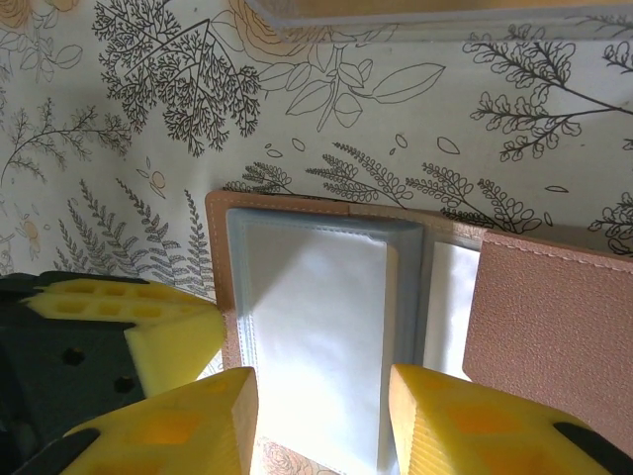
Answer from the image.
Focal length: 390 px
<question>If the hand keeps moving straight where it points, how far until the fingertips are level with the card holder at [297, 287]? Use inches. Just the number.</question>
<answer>1.6</answer>
